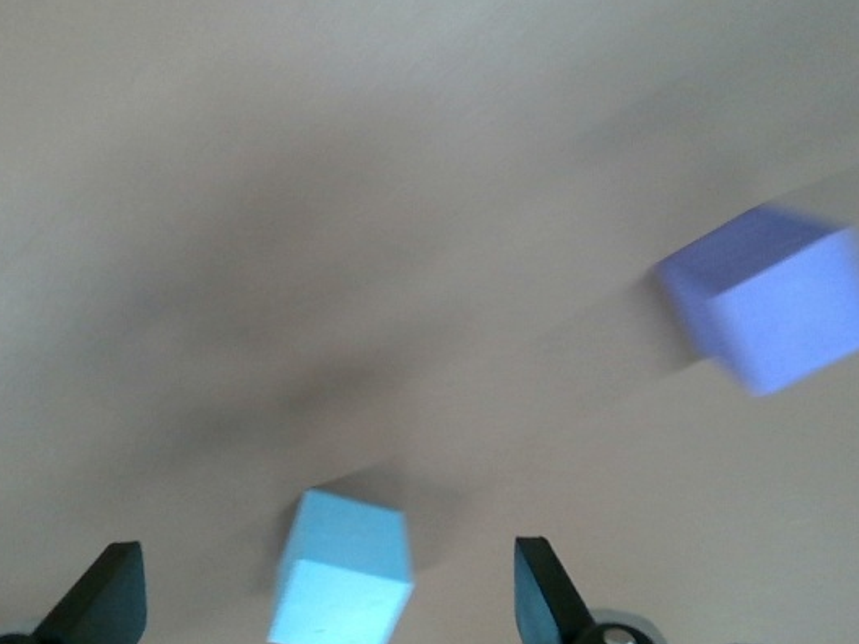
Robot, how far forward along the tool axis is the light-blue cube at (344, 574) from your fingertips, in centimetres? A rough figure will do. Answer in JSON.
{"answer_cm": 15}
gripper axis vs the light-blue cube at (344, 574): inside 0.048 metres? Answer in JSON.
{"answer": false}
